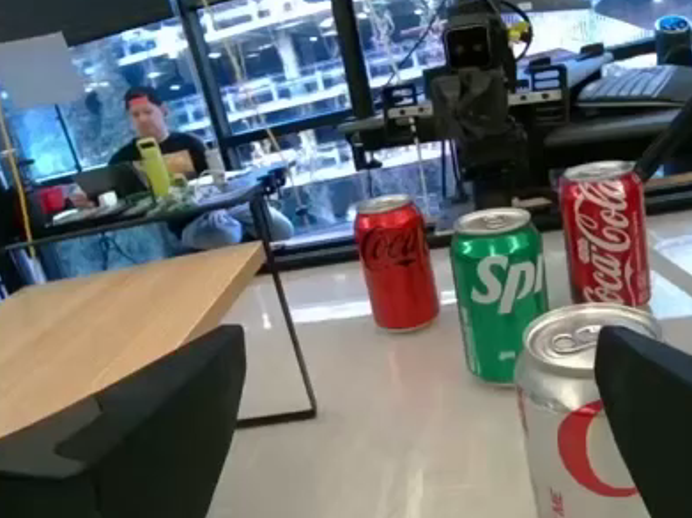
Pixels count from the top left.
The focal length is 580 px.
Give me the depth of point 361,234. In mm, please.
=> 530
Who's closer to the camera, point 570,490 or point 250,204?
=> point 570,490
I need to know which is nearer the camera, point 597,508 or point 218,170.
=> point 597,508
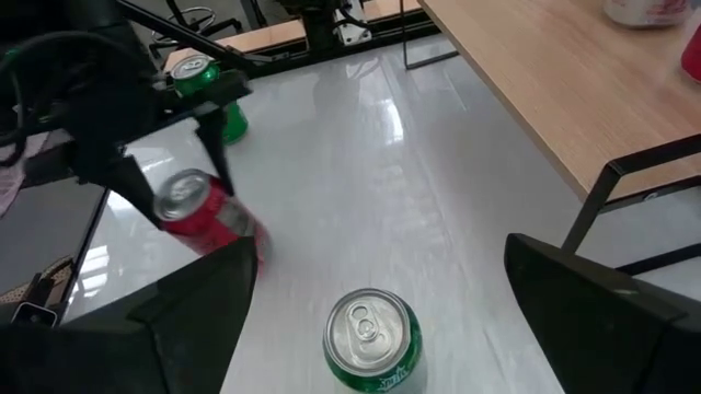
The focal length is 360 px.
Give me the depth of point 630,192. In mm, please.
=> 216
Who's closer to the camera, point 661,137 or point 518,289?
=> point 518,289
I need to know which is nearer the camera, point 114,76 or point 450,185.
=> point 114,76
